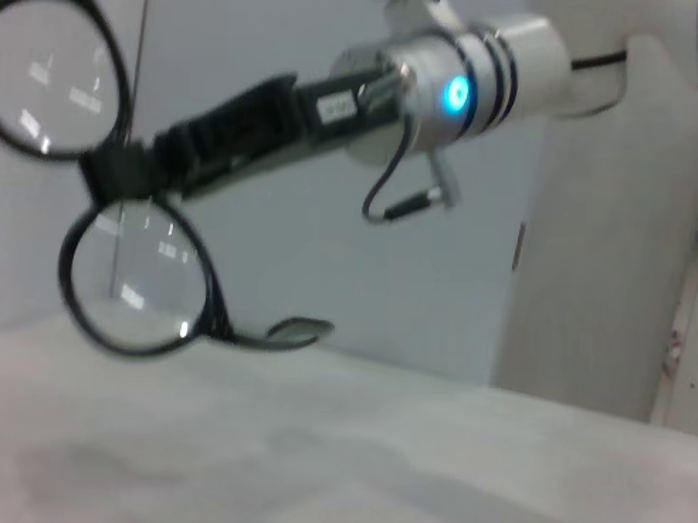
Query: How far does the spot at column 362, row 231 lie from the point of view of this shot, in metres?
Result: ~0.812 m
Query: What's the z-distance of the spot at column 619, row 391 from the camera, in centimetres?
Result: ~196.4 cm
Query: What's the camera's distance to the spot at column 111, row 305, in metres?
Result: ~0.848 m
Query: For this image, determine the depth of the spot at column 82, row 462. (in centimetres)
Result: ~49.5 cm
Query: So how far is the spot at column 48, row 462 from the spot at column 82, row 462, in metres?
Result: ~0.019 m
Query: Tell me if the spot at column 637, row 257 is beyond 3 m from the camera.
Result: Nope
